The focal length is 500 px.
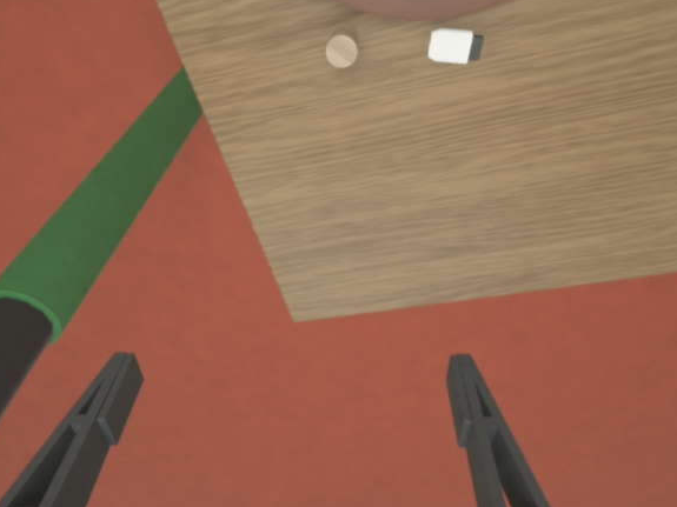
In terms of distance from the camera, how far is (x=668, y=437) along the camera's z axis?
1.93 m

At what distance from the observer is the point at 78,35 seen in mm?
1102

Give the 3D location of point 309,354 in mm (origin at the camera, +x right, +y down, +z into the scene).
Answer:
(-102, 352, 1738)

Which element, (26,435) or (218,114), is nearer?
(218,114)

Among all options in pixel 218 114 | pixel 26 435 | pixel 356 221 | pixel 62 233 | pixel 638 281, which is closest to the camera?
pixel 218 114

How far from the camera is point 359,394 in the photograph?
1868mm

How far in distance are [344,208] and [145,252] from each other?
3.835 feet

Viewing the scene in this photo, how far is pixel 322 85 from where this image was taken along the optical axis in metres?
0.40

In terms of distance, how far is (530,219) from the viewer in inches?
18.23

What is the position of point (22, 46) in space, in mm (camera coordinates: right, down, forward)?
(-700, -460, 1124)

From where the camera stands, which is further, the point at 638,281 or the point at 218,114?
the point at 638,281

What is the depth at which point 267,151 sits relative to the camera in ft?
1.43

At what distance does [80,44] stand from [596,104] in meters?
1.11

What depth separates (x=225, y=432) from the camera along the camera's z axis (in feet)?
6.83

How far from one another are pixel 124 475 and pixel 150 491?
0.17 metres

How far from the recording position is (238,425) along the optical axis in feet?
6.71

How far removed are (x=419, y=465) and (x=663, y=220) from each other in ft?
6.43
